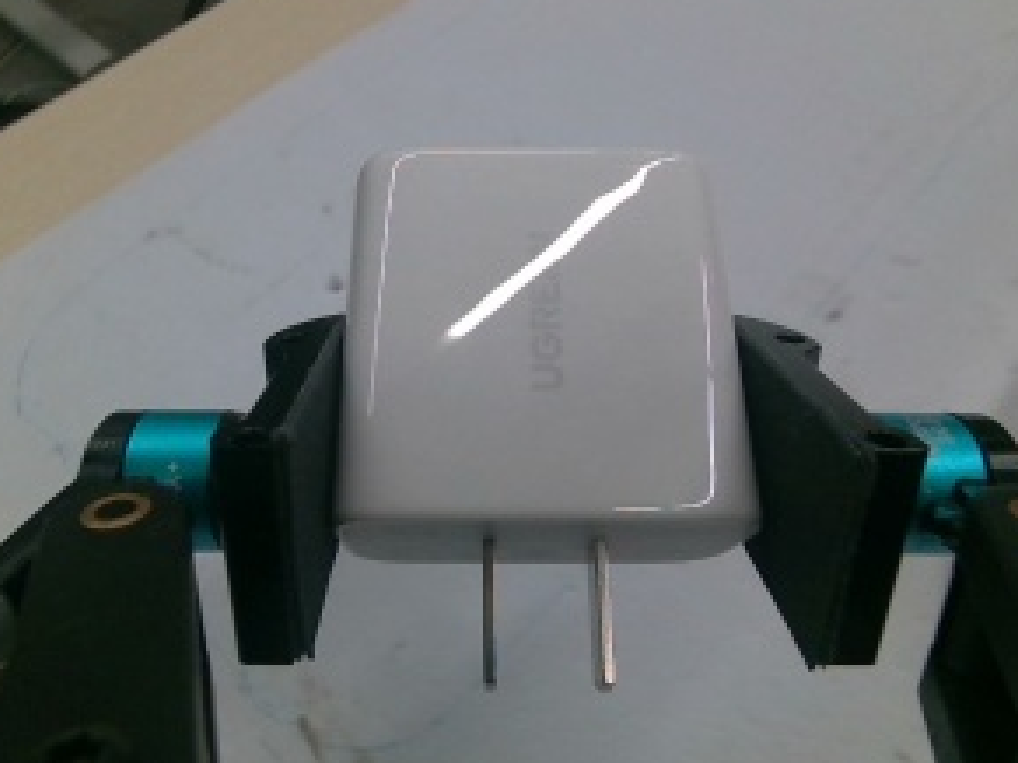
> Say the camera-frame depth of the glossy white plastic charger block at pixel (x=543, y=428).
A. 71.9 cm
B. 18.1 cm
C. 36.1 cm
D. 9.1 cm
D
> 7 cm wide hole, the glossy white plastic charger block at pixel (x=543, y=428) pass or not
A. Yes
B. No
A
